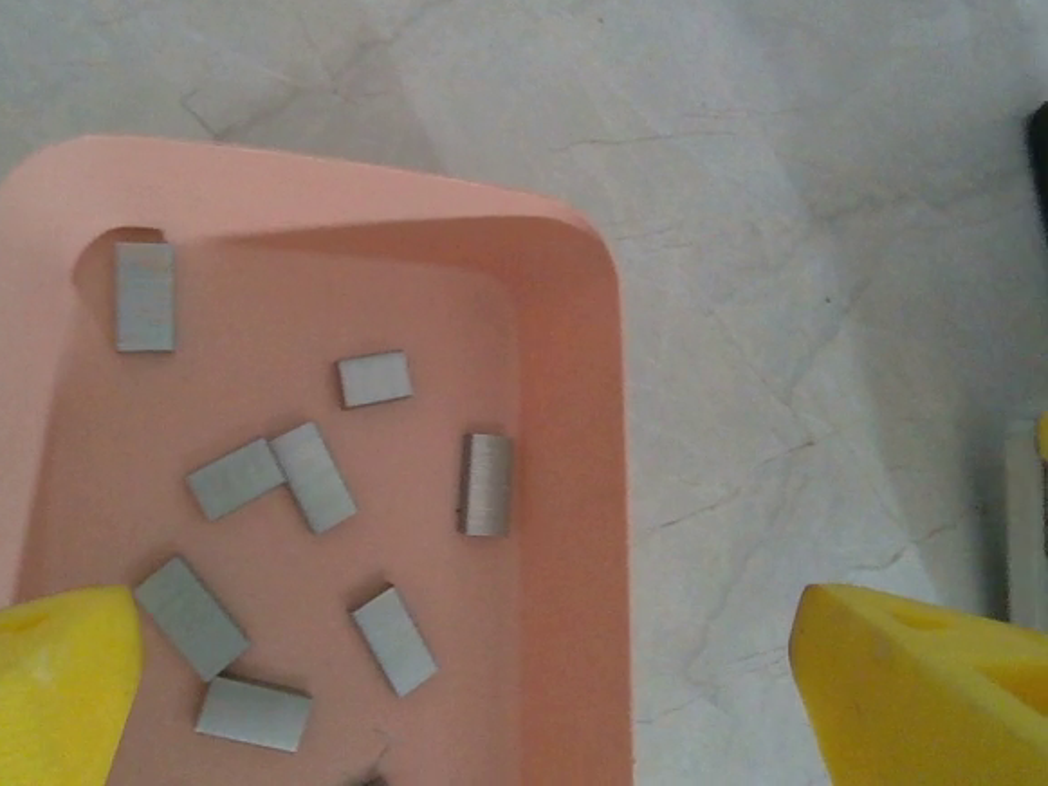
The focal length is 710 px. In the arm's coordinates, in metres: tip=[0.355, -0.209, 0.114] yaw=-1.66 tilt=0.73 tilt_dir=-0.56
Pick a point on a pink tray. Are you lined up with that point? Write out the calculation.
Pink tray: pixel (316, 262)
Going straight down, the gripper lands at: (322, 558)
Error right in the image ≈ -0.005 m
Error up in the image ≈ 0.076 m
Image right, in the arm's axes = (cos(yaw), sin(yaw)) = (cos(-1.66), sin(-1.66)) = (-0.089, -0.996)
Image up, in the arm's axes = (-sin(yaw), cos(yaw)) = (0.996, -0.089)
Move = error right · image right + error up · image up = -0.005 · (-0.089, -0.996) + 0.076 · (0.996, -0.089) = (0.076, -0.002) m
Goal = tip + move = (0.355, -0.209) + (0.076, -0.002) = (0.431, -0.211) m
Distance to move = √(0.076² + (-0.002)²) = 0.076 m
Lined up (within 0.02 m)? 0.076 ≥ 0.02, so no
